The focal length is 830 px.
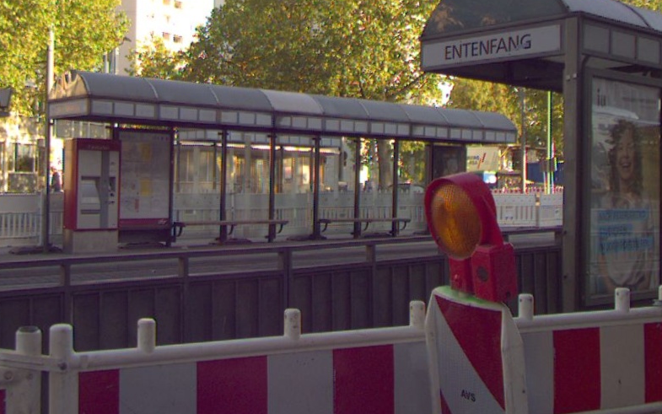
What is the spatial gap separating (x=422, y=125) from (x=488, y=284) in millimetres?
12882

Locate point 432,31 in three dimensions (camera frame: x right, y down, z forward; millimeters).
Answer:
(927, -1583, 7893)

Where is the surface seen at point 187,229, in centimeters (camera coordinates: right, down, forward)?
(-294, 45, 1681)

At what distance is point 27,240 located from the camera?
46.8 ft

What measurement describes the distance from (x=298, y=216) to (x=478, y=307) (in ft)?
42.3

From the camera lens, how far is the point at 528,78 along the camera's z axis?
9.24m

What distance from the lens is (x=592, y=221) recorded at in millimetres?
7185

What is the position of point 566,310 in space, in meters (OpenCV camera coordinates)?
(1.86, 0.79, 7.03)

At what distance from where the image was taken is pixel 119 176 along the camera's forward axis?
15284 millimetres

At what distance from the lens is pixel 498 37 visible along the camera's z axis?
7441 mm

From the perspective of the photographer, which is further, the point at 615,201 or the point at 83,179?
the point at 83,179

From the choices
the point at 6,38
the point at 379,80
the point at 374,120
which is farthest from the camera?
the point at 379,80

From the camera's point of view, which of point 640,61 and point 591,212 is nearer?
point 591,212

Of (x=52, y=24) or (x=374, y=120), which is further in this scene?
(x=52, y=24)

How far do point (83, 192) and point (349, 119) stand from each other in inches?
230

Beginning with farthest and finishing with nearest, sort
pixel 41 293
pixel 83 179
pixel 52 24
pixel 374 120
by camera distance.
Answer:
1. pixel 52 24
2. pixel 374 120
3. pixel 83 179
4. pixel 41 293

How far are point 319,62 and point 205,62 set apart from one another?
14181 mm

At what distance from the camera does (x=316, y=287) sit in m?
5.15

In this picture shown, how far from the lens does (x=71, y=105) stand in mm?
13342

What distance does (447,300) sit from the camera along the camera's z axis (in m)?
6.06

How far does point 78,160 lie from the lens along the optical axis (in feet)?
46.3

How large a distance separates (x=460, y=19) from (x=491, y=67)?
1374 mm

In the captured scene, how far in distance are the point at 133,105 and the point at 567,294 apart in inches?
345
